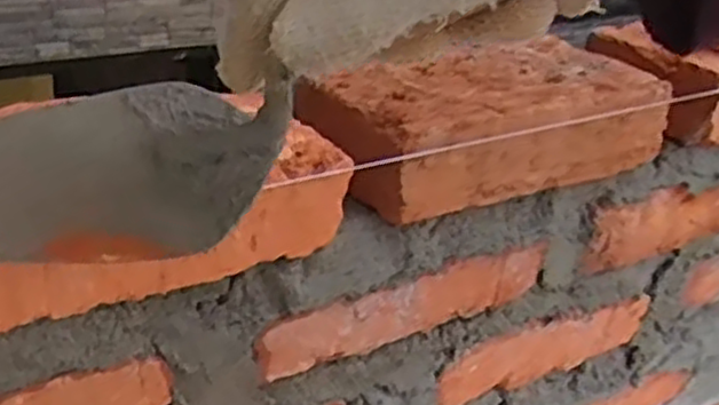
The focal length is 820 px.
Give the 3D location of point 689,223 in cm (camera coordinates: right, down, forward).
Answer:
(21.4, 1.3, 56.7)

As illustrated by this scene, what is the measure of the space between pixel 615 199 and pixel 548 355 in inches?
4.34

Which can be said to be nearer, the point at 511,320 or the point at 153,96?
the point at 153,96

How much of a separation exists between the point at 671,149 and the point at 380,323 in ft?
0.738

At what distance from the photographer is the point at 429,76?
0.450 m

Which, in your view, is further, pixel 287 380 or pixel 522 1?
pixel 287 380

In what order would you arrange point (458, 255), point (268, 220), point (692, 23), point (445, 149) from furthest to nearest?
1. point (458, 255)
2. point (445, 149)
3. point (268, 220)
4. point (692, 23)

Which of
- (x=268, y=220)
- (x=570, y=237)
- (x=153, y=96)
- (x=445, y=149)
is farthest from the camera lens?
(x=570, y=237)

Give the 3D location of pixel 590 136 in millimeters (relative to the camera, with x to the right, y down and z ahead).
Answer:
(121, -35, 451)

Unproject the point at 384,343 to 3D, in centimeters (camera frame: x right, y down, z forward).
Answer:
(1.2, 7.4, 43.7)

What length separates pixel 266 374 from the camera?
1.283 ft

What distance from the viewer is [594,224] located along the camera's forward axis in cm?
50.8

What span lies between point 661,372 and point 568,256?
189 millimetres

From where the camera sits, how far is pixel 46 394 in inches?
12.41

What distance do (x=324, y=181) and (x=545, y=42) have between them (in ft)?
0.771

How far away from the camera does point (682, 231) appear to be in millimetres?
567

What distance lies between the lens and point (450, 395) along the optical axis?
49.5 cm

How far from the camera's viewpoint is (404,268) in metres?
0.416

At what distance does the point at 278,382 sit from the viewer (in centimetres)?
40.2

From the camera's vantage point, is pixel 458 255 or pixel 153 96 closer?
pixel 153 96

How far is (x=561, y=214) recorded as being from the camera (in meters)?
0.481

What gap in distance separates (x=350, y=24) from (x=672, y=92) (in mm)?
311

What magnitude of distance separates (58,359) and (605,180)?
32.3 centimetres
